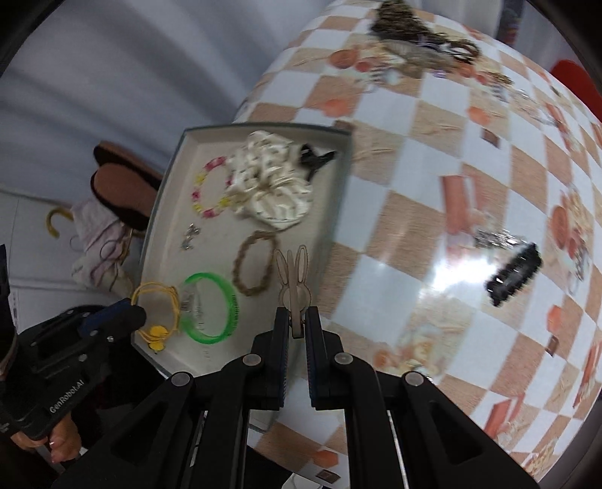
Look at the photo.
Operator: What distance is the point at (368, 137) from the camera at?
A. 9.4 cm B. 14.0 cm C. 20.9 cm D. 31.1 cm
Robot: C
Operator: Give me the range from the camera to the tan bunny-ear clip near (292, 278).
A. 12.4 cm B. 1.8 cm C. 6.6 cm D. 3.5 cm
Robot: A
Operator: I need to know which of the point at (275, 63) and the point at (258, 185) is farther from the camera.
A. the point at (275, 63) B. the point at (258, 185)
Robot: A
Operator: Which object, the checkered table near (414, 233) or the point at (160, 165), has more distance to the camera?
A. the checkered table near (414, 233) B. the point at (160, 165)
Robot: B
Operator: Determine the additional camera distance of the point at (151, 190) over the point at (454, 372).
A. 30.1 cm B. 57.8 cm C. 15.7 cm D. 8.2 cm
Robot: A
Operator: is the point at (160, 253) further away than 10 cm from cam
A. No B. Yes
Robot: B
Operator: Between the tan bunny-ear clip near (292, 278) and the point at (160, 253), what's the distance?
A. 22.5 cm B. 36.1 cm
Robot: A
